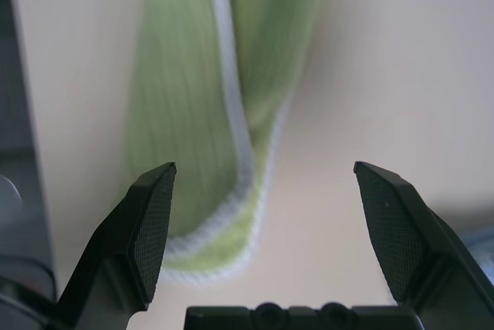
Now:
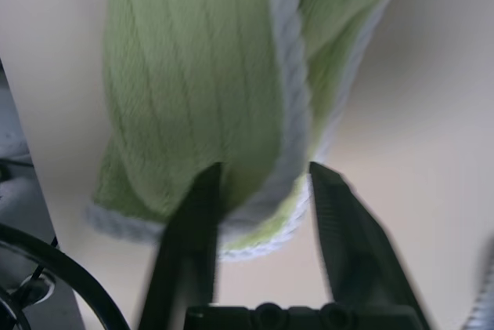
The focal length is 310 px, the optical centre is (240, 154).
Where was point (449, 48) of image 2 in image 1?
[326, 121]
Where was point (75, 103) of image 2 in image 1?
[89, 167]
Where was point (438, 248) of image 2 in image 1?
[352, 255]
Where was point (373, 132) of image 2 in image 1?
[294, 174]
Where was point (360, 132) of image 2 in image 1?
[285, 174]
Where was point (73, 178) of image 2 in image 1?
[80, 226]
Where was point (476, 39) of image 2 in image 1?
[339, 115]
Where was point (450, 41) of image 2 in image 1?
[326, 117]
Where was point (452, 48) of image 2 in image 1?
[328, 121]
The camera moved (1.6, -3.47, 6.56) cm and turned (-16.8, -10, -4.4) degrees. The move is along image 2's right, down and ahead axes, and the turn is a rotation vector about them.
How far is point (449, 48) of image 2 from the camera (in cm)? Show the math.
Same point in image 1: (326, 121)
Lens distortion: small
Corrected for the turn = (326, 121) rotated by (16.8, 10, 4.4) degrees = (404, 27)
Parallax in x = 404 − 449 = -45 px
Pixels from centre = 404 − 240 = 164 px
Depth = (focal length × move right − pixels from centre × move ahead) / parallax = (310 × 1.6 − 164 × 6.56) / (-45) = (496 − 1075.84) / (-45) = -579.84 / (-45) = 12.9 cm
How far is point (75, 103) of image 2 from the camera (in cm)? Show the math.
Same point in image 1: (89, 167)
Lens distortion: small
Corrected for the turn = (89, 167) rotated by (16.8, 10, 4.4) degrees = (150, 67)
Parallax in x = 150 − 75 = 75 px
Pixels from centre = 150 − 240 = -90 px
Depth = (focal length × move right − pixels from centre × move ahead) / parallax = (310 × 1.6 − (-90) × 6.56) / 75 = (496 − (-590.4)) / 75 = 1086.4 / 75 = 14.5 cm
